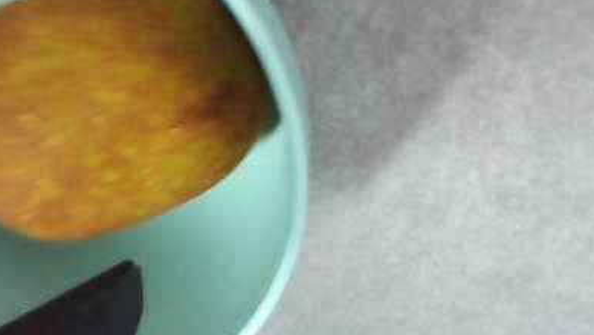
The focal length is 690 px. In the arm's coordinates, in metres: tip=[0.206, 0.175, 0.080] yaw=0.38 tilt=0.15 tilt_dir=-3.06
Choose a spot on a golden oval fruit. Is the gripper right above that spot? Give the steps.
Golden oval fruit: at (101, 104)
Going straight down, the gripper lands at: (430, 156)
Error right in the image ≈ -0.061 m
Error up in the image ≈ 0.024 m
Image right, in the arm's axes = (cos(yaw), sin(yaw)) = (cos(0.38), sin(0.38)) = (0.929, 0.371)
Image up, in the arm's axes = (-sin(yaw), cos(yaw)) = (-0.371, 0.929)
Move = error right · image right + error up · image up = -0.061 · (0.929, 0.371) + 0.024 · (-0.371, 0.929) = (-0.066, 0.000) m
Goal = tip + move = (0.206, 0.175) + (-0.066, 0.000) = (0.140, 0.175) m
Distance to move = √((-0.066)² + 0.000²) = 0.066 m
Lined up (within 0.02 m)? 0.066 ≥ 0.02, so no
